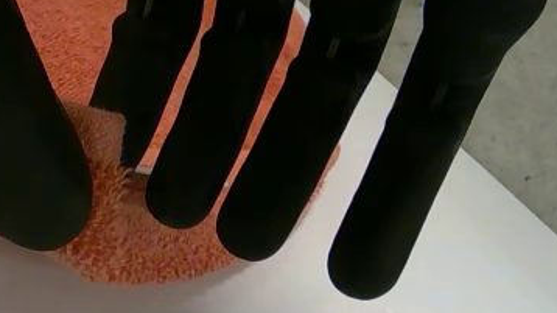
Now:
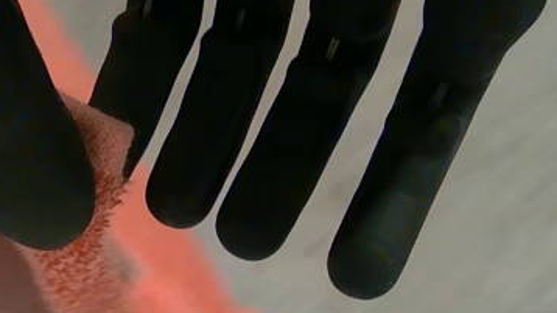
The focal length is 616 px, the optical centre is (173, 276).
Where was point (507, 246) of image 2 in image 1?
out of view
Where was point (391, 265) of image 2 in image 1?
on the gripper
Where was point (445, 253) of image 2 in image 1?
out of view
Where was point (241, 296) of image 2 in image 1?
[526, 182]
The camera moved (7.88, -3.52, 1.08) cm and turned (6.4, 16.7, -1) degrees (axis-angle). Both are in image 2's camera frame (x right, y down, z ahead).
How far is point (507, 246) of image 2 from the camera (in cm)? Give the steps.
Match in image 1: out of view, so can't triangulate
Depth by eye ≈ 53.9 cm
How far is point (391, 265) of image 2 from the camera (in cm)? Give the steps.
Match in image 1: it moves with the camera, so can't triangulate
Depth by eye ≈ 11.7 cm
